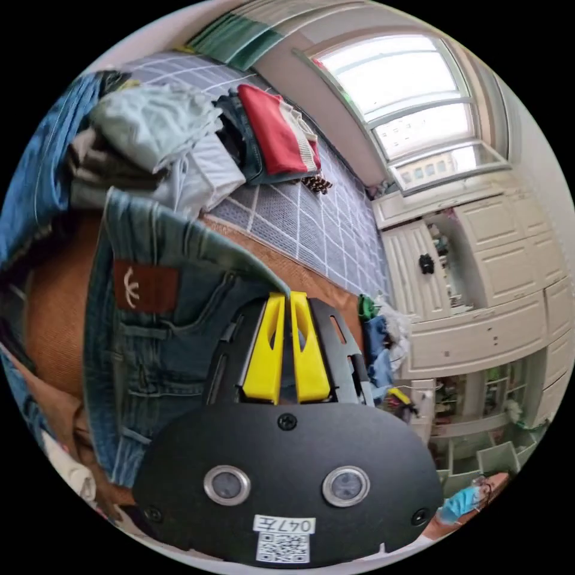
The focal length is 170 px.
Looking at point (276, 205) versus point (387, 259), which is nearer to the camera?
point (276, 205)

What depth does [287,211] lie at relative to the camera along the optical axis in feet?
2.836

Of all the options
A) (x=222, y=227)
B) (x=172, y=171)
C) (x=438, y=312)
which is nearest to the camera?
(x=172, y=171)

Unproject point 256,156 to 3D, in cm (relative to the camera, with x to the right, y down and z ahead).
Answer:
(-14.6, -60.1, 59.5)

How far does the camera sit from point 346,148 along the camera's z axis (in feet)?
7.186

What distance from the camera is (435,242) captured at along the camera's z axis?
6.853 feet

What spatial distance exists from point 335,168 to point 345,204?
27.66 inches

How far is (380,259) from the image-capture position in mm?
2431

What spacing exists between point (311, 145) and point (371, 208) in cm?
264.4

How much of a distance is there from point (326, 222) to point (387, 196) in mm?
2481

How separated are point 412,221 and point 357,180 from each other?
4.262 feet

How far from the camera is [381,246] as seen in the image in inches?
101.81

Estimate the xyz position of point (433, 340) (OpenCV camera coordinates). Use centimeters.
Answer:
(203.7, 68.0, 178.3)

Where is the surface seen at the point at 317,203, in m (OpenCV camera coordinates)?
(0.220, -0.684, 1.199)

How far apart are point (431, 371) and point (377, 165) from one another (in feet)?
11.846

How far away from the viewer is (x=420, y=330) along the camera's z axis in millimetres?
1952

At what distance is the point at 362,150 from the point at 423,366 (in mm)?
3641

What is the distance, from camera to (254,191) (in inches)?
27.38

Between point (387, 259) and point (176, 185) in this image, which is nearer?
point (176, 185)

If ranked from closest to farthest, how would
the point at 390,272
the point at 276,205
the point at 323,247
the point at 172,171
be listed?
the point at 172,171, the point at 276,205, the point at 323,247, the point at 390,272

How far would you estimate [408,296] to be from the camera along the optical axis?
2193mm

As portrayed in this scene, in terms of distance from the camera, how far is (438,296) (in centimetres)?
187.1

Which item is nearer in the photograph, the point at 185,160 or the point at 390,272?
the point at 185,160
